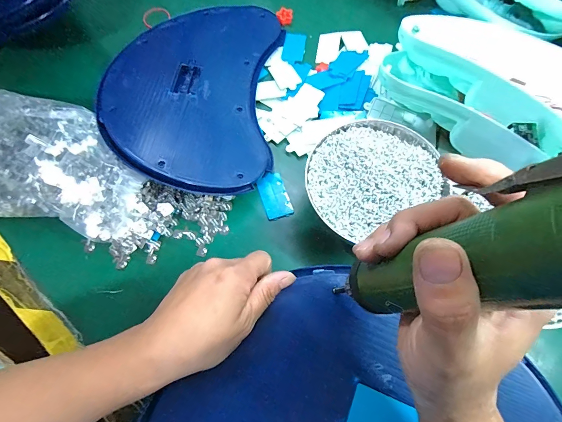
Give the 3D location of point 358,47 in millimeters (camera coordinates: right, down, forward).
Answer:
(114, -240, 444)

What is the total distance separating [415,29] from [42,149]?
476 millimetres

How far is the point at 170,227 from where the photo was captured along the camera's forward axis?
36.4 cm

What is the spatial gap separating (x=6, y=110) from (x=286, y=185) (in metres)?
0.357

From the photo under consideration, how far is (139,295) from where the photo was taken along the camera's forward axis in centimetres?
34.5

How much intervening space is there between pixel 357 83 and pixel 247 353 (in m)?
0.366

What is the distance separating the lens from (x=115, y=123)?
1.210 feet

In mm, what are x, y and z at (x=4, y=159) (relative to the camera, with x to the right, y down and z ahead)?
(-311, -58, 339)

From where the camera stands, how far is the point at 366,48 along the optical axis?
1.473ft

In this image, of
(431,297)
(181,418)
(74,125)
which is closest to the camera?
(431,297)

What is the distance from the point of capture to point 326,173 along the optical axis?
0.330 m

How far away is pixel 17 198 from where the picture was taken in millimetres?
345

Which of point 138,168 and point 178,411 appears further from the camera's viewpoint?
point 138,168

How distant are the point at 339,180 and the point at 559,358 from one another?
30.0cm

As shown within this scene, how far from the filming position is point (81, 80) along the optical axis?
22.65 inches

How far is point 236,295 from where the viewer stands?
0.769 ft

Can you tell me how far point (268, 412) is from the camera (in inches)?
9.91

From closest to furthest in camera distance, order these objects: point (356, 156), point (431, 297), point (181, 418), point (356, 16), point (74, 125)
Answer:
point (431, 297)
point (181, 418)
point (356, 156)
point (74, 125)
point (356, 16)

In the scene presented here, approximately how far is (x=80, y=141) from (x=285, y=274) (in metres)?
0.293

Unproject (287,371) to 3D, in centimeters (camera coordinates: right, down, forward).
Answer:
(0.6, 13.9, 26.3)

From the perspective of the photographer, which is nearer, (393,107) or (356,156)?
(356,156)
